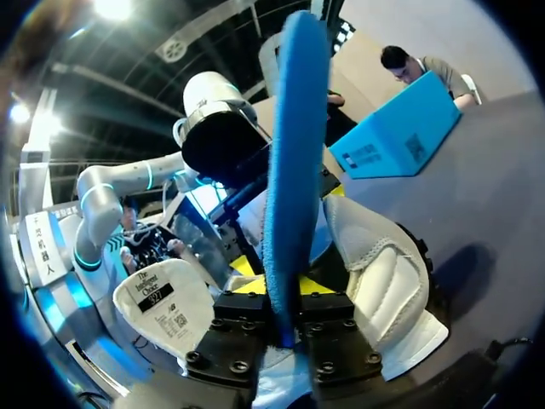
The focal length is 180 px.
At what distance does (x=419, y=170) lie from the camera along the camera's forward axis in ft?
0.885

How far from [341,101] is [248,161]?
1854mm

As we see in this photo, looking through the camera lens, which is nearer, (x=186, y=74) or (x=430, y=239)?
(x=430, y=239)

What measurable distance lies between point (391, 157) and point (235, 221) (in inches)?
12.50

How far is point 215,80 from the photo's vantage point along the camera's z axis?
22.5 cm

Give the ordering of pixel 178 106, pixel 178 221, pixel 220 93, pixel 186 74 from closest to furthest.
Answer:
pixel 220 93, pixel 178 221, pixel 186 74, pixel 178 106

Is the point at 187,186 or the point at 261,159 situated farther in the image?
the point at 187,186

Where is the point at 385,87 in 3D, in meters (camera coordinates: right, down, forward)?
(1.238, -1.505, 1.567)

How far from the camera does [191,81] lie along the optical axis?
0.242 metres

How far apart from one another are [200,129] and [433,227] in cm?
25.4

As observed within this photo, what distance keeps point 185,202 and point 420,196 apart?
2.613 metres

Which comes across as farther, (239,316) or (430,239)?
(430,239)

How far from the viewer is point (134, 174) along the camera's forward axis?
399mm

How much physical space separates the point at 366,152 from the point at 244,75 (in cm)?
544.6

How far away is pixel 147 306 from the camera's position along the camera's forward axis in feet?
0.332

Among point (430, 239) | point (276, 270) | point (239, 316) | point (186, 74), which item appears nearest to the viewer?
point (239, 316)

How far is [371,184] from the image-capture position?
427 millimetres

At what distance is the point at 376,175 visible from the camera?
0.423 meters

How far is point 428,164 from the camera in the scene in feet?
0.841

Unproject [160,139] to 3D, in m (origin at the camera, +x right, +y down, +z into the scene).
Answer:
(-3.615, -2.047, 4.012)

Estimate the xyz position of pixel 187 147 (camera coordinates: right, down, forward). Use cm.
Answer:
(-8.0, -5.1, 12.7)

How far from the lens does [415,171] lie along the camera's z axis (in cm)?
27.0

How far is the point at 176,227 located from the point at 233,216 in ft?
8.496
